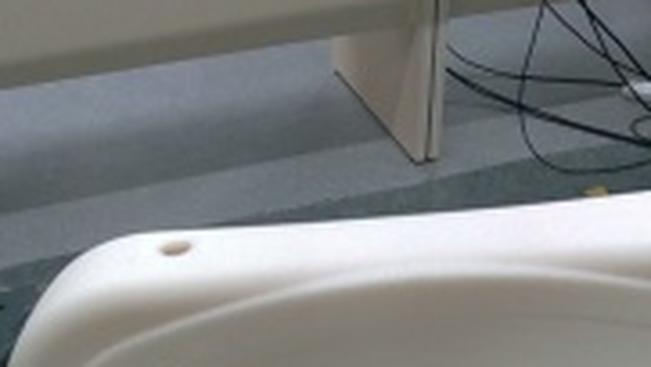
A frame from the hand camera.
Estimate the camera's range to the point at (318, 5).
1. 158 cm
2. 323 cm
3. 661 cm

1.

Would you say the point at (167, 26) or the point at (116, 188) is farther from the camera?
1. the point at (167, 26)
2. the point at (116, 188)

2.

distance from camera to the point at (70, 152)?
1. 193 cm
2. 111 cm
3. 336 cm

1.

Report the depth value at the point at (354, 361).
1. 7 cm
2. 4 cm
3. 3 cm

1.

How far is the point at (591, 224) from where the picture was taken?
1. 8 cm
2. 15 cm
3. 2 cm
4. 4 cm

1.

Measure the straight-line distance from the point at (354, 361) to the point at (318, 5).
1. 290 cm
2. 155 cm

2.

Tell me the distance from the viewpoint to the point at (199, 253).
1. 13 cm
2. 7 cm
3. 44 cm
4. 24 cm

2.

